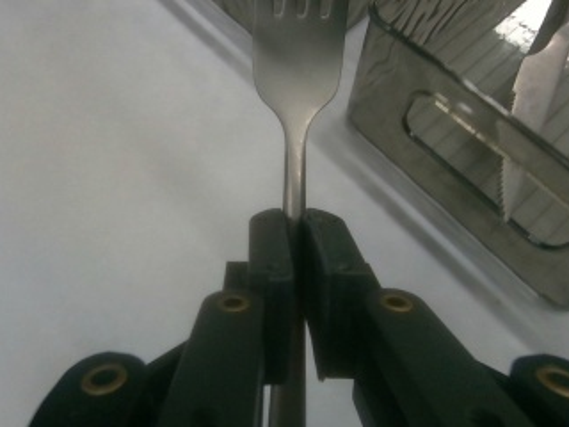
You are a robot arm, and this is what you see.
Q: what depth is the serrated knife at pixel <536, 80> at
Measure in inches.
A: 9 in
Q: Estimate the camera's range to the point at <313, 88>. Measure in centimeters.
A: 9 cm
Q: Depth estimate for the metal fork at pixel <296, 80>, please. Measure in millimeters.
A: 92 mm
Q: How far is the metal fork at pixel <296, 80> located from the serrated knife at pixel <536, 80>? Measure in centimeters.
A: 19 cm
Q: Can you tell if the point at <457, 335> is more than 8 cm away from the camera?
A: yes
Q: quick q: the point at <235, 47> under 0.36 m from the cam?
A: yes
